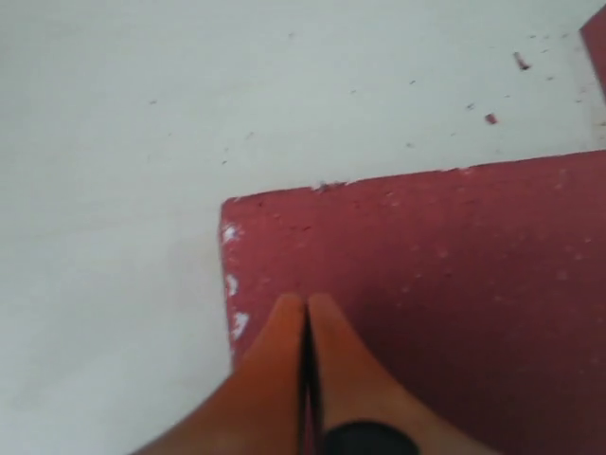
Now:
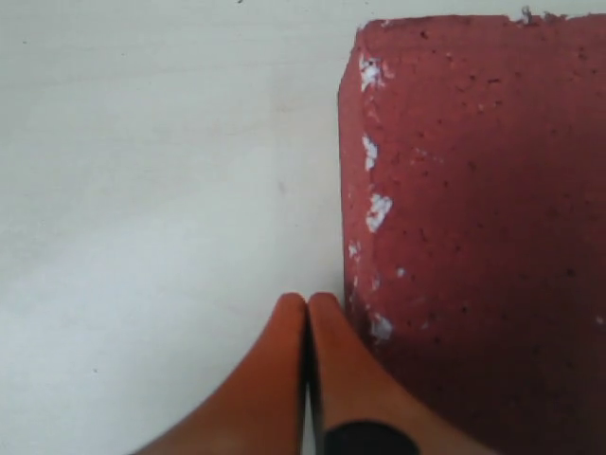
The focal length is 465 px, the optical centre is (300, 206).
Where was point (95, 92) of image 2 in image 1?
[131, 230]
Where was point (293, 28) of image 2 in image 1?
[270, 179]
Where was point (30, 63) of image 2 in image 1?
[81, 211]
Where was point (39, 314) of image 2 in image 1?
[91, 404]
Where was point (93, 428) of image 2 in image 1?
out of view
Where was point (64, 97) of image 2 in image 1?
[108, 235]
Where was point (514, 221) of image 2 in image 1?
[428, 304]
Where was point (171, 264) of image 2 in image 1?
[193, 356]
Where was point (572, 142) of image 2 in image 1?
[454, 254]
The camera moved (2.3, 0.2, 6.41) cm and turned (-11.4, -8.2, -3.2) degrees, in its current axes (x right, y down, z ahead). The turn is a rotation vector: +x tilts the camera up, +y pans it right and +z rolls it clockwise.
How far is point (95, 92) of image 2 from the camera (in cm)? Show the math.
In image 1: (131, 230)
Lens distortion: small
Without the rotation = (131, 230) rotated by (11.4, 8.2, 3.2) degrees = (203, 130)
Shift in x = 203 - 95 = 108 px
Pixels from centre = 203 - 300 = -97 px
Depth = (focal length × move right - pixels from centre × move ahead) / shift = (465 × 2.3 - (-97) × 6.41) / 108 = (1069.5 - (-621.77)) / 108 = 1691.27 / 108 = 15.7 cm
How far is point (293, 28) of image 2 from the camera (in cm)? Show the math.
In image 1: (270, 179)
Lens distortion: small
Without the rotation = (270, 179) rotated by (11.4, 8.2, 3.2) degrees = (341, 84)
Shift in y = 84 - 28 = 56 px
Pixels from centre = 84 - 206 = -122 px
Depth = (focal length × move down - pixels from centre × move ahead) / shift = (465 × 0.2 - (-122) × 6.41) / 56 = (93 - (-782.02)) / 56 = 875.02 / 56 = 15.6 cm
